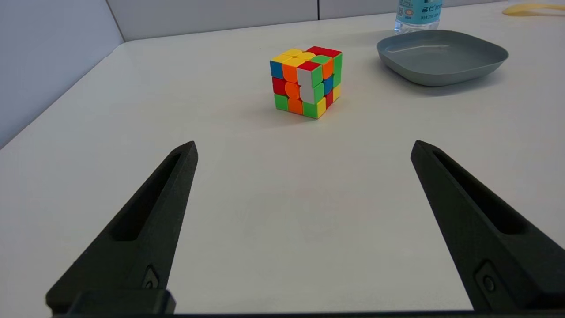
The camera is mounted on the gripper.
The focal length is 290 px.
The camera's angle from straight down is 49°.
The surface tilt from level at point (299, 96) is 89°.
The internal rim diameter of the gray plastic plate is 5.3 in.
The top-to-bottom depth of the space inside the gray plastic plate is 0.9 in.
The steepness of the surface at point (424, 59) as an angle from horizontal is 3°.
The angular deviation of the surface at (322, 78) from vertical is 1°.
